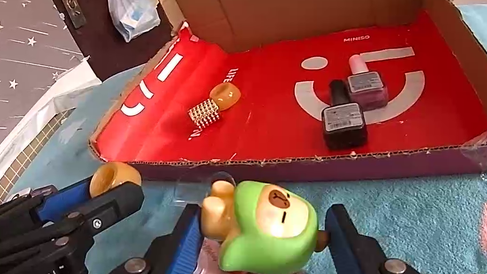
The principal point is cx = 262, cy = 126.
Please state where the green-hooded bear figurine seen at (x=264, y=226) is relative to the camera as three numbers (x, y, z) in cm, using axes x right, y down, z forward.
(0.0, 3.1, 9.9)
